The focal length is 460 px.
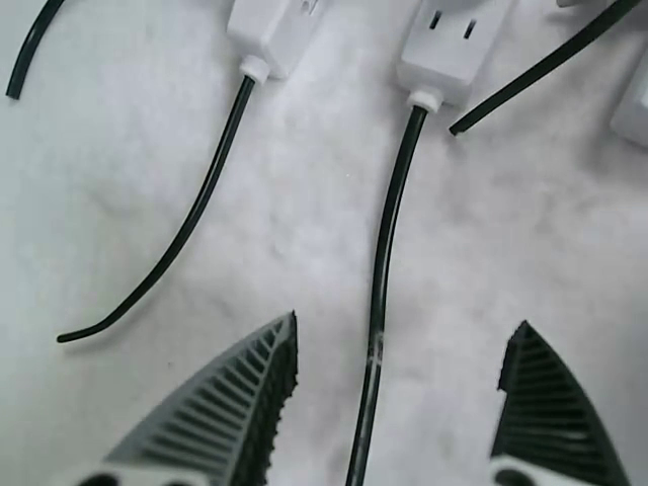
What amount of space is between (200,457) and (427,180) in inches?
4.23

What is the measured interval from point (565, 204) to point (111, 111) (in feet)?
0.544

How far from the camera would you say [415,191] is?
15.3 centimetres

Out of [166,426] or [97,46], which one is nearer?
[166,426]

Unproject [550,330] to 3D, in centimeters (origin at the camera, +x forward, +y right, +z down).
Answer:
(14.2, 7.3, 2.8)

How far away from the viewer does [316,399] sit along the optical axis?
0.153m

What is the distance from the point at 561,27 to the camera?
14.9cm

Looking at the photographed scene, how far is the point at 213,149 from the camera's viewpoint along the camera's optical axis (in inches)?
6.69

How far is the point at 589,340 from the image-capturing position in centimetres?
14.0

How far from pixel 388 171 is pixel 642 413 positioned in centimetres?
10.6

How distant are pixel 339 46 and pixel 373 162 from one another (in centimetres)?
4.4

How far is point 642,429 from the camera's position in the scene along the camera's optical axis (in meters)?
0.136

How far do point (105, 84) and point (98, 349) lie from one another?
10.2 cm

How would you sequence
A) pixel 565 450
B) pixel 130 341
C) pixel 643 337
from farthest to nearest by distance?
pixel 130 341 → pixel 643 337 → pixel 565 450

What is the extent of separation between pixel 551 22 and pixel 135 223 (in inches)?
6.27

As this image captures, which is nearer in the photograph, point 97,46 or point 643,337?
point 643,337

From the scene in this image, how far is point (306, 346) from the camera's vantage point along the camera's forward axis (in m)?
0.156

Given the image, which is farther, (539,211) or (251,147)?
(251,147)

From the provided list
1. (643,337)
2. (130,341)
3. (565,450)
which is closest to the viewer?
(565,450)

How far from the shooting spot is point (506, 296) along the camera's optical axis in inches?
5.73

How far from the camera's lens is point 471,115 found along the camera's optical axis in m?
0.146

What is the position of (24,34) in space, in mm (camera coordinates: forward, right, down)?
(193, -121, -85)

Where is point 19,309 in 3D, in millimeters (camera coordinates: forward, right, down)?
(178, -114, 27)
